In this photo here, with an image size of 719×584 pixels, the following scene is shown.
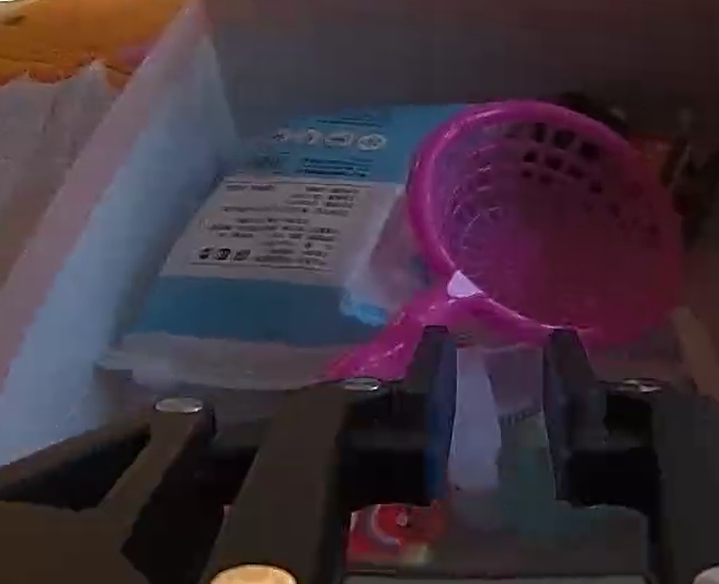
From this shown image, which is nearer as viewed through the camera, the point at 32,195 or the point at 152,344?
the point at 152,344

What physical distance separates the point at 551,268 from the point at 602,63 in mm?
81

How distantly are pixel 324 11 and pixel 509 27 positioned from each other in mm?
63

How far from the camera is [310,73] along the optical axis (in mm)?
284

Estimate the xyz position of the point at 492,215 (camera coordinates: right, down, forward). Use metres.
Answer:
(0.037, -0.021, 0.226)

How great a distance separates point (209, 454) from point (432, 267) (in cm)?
12.3

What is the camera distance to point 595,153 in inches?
9.21

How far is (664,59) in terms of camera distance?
0.805 feet

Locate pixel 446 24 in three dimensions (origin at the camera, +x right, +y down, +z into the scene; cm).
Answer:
(2.8, -8.8, 25.9)

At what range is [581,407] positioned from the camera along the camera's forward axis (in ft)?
0.324

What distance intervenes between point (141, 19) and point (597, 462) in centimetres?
37.2

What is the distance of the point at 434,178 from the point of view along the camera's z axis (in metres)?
0.215

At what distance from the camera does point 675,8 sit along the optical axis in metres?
0.234

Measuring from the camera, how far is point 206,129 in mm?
283

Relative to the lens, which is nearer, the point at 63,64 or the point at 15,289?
the point at 15,289

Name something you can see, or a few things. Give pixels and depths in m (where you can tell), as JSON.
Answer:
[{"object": "blue-white packet", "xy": [265, 258], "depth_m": 0.212}, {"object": "magenta plastic mesh strainer", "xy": [550, 219]}]

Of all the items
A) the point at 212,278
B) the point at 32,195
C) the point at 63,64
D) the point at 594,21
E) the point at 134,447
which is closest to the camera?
the point at 134,447

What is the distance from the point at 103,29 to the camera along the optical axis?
1.302ft
